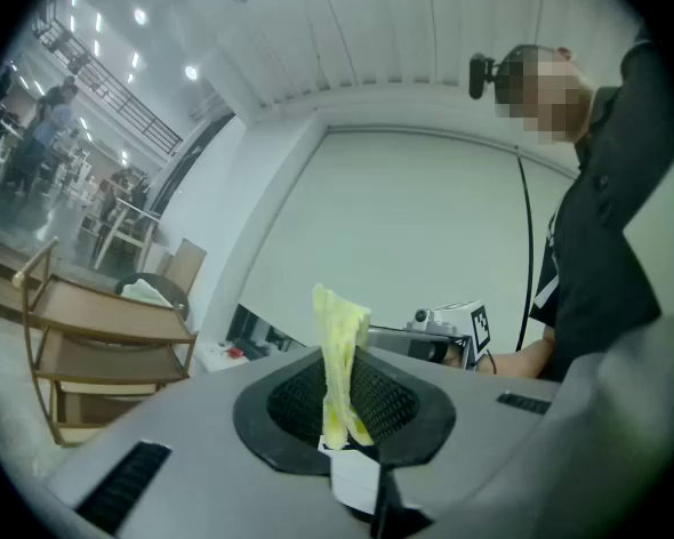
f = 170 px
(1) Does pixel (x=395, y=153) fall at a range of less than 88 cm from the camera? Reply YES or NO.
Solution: NO.
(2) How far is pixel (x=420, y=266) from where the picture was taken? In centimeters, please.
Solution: 87.0 cm.
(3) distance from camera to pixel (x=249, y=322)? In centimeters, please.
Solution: 139.0 cm.
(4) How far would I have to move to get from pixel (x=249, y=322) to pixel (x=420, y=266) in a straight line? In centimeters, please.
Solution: 140.7 cm.
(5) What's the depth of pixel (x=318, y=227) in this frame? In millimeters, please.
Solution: 1162 mm.
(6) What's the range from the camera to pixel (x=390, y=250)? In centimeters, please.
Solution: 95.4 cm.
